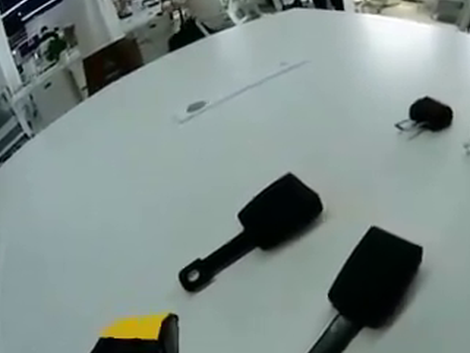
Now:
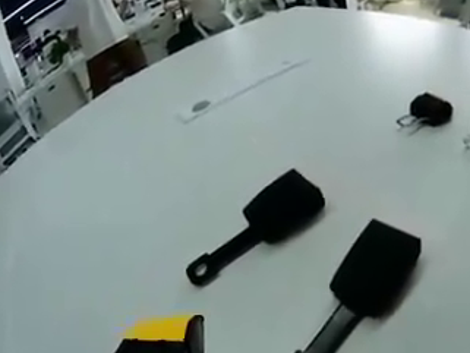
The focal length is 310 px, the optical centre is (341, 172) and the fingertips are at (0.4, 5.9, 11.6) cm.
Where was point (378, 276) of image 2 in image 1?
[377, 285]
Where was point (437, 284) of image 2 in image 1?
[438, 293]
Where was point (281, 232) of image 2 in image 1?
[277, 238]
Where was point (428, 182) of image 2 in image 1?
[428, 188]
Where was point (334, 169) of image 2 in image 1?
[332, 172]
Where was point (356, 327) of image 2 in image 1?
[354, 337]
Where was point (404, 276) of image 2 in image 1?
[405, 285]
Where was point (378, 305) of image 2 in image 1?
[377, 315]
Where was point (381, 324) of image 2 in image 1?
[381, 334]
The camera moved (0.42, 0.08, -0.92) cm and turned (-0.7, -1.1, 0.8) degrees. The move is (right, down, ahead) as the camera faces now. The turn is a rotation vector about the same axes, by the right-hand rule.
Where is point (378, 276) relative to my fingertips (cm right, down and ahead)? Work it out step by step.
In image 1: (377, 285)
Lens distortion: small
Without the rotation = (377, 285) rotated by (0.7, 1.1, -0.8) degrees = (384, 280)
Disparity in x = 384 − 378 = 6 px, too small to triangulate
Estimated depth ≈ 22.5 cm
Right of the camera ≈ 2.8 cm
Down from the camera ≈ 7.9 cm
From the fingertips = (right, down, depth) − fingertips = (2.8, 7.9, 22.5) − (0.4, 5.9, 11.6) = (2.4, 2.0, 10.9) cm
Would closing now pinch that exact spot? no
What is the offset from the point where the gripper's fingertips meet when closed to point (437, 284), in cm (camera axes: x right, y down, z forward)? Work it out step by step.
In image 1: (438, 293)
Lens distortion: too large to triangulate
Estimated depth ≈ 24.3 cm
Right of the camera ≈ 8.2 cm
Down from the camera ≈ 9.6 cm
From the fingertips = (right, down, depth) − fingertips = (8.2, 9.6, 24.3) − (0.4, 5.9, 11.6) = (7.8, 3.7, 12.7) cm
Would closing now pinch that exact spot? no
